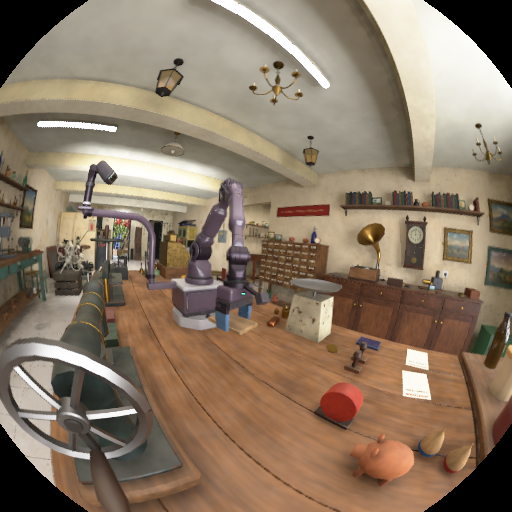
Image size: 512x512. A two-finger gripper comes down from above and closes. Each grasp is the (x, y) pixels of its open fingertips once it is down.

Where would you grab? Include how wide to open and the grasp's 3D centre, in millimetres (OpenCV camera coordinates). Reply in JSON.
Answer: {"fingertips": [[428, 432], [442, 446]], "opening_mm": 54, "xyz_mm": [341, 348, 87]}

